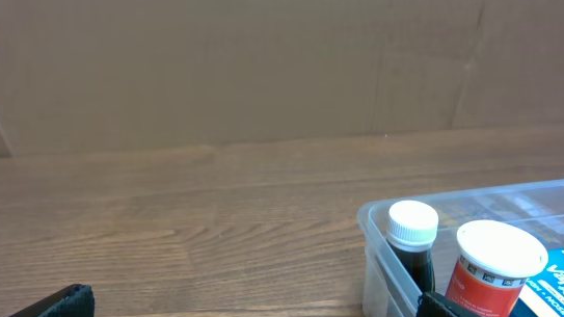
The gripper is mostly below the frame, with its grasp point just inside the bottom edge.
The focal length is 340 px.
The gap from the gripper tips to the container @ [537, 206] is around 27.8 cm.
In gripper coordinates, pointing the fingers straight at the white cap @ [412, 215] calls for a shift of 10.0 cm to the right and 3.8 cm down.
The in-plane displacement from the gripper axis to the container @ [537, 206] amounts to 22.3 cm to the right and 5.8 cm down.
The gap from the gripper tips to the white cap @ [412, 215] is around 15.3 cm.
